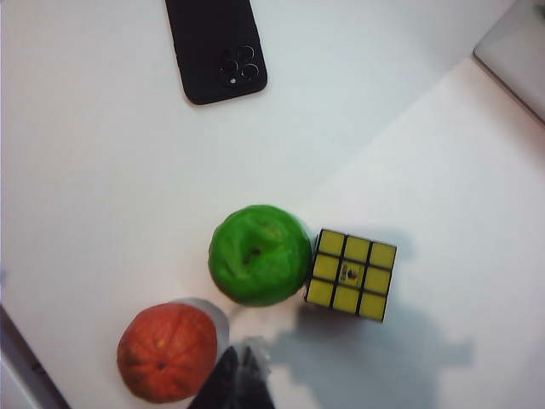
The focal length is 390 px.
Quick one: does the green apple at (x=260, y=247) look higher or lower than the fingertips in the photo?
higher
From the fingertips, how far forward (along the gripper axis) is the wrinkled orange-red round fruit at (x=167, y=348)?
11.0 cm
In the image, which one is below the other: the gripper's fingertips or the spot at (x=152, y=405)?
the spot at (x=152, y=405)
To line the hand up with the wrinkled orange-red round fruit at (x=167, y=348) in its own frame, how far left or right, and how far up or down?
6.8 cm to the left; 14.1 cm down
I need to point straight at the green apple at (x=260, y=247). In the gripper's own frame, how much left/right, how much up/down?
0.7 cm to the left; 9.1 cm down
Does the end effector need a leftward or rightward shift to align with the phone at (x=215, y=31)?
left
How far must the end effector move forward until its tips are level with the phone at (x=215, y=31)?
34.0 cm
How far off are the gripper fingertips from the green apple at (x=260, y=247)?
18.3 cm
